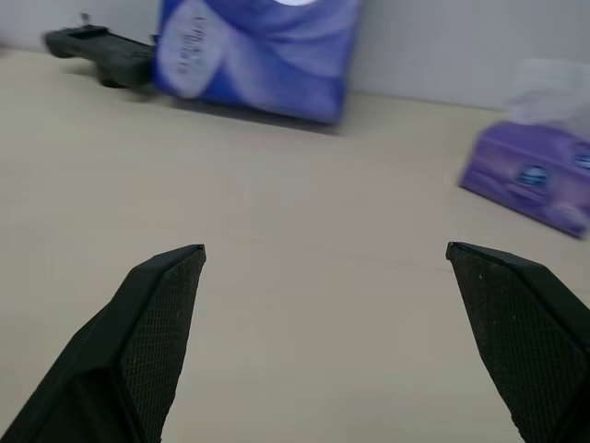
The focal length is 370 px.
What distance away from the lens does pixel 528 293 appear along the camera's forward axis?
0.071m

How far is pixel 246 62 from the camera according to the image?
411 mm

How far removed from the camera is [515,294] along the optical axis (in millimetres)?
74

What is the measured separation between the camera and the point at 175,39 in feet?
1.370

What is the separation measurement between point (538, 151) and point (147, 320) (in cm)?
35.3

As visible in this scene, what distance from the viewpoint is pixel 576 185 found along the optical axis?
0.981 ft

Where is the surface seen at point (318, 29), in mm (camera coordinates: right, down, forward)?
(27, -208, 394)

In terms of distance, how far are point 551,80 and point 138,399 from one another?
39.3 centimetres

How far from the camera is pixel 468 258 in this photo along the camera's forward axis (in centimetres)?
9.2

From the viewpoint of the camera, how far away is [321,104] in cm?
40.7

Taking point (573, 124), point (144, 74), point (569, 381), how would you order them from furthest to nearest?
point (144, 74) → point (573, 124) → point (569, 381)

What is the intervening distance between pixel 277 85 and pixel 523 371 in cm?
39.0

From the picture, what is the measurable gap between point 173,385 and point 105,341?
0.025 meters

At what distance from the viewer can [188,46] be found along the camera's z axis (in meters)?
0.417

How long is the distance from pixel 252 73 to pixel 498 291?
1.278 feet

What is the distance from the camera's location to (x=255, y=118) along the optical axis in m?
0.449

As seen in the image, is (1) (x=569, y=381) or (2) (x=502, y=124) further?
(2) (x=502, y=124)

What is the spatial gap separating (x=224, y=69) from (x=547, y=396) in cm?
42.5

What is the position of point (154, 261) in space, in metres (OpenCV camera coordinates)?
(-0.032, 0.009, 0.083)

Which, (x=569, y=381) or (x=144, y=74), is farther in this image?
(x=144, y=74)

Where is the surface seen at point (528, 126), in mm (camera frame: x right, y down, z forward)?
(217, -87, 335)

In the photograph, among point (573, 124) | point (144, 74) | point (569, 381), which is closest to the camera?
point (569, 381)
